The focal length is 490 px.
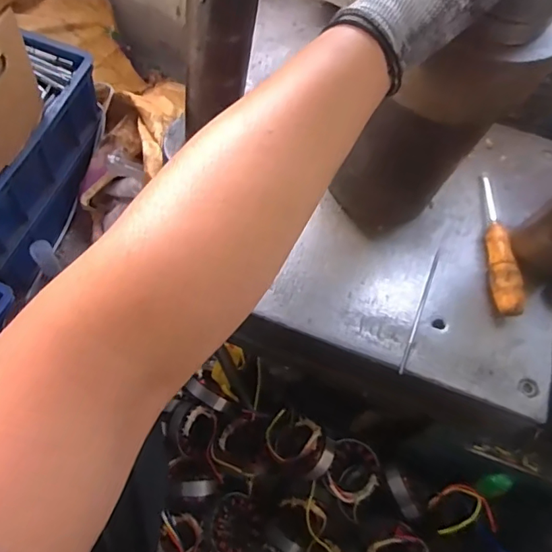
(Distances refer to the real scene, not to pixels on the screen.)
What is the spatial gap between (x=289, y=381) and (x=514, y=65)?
0.577 metres

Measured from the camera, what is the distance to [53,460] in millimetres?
185

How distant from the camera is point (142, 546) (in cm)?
46.5

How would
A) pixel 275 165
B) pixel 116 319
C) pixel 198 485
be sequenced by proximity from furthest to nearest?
pixel 198 485, pixel 275 165, pixel 116 319

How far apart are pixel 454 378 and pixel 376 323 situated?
0.302ft

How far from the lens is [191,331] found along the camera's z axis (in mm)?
219

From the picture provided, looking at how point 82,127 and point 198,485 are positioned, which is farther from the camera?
point 82,127

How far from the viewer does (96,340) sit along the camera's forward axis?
194mm

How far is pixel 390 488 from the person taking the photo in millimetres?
767

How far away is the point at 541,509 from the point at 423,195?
47.5 centimetres

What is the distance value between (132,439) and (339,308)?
35.3 centimetres

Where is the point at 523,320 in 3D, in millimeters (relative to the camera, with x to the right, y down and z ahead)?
(264, 47, 579)

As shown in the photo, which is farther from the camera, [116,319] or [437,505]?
[437,505]

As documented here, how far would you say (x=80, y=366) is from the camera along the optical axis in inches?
7.51

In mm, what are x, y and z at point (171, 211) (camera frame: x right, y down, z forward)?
(-48, -29, 218)

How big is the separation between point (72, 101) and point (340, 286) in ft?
1.931

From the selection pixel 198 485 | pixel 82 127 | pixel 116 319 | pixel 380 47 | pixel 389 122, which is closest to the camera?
pixel 116 319

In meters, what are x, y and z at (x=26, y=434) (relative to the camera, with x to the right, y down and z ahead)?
(-0.095, 0.060, 0.181)

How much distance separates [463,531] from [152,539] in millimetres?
444

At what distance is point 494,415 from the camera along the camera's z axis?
29.17 inches

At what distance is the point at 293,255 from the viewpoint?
22.38 inches

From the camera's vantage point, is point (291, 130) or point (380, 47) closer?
point (291, 130)

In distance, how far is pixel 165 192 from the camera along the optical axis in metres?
0.226
